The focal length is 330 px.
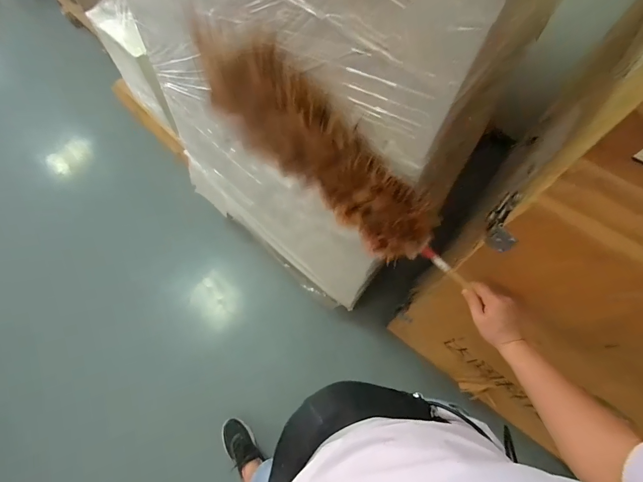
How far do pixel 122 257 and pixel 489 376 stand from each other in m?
1.729

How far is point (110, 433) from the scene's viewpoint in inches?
55.20

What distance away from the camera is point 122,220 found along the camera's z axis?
5.801 ft

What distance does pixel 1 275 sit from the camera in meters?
1.209

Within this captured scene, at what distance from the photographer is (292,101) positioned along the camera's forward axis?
520 mm

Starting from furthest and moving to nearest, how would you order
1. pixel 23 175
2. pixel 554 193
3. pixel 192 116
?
pixel 23 175
pixel 192 116
pixel 554 193

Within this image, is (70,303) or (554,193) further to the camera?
(70,303)

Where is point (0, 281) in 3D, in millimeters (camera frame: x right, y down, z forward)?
(-1160, 146, 1200)

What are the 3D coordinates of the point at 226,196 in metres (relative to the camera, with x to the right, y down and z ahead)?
(-0.350, -0.162, 1.221)

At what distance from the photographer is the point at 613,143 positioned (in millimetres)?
314

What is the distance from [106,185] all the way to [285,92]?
1616mm

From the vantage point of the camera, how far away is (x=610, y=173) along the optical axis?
1.085 ft

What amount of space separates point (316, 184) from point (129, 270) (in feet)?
5.096

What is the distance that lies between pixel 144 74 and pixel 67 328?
42.50 inches

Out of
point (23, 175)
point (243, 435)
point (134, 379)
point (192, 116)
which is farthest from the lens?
point (134, 379)

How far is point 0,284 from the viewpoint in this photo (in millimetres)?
1199

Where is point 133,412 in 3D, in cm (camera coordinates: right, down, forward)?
(-85.9, 78.1, 151.4)

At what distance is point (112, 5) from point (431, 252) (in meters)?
1.520

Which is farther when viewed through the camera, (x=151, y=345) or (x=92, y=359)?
(x=151, y=345)

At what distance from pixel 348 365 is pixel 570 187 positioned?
3.437 ft

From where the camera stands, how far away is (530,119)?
0.837 metres

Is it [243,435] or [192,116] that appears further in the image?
[243,435]

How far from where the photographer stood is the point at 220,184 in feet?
3.890
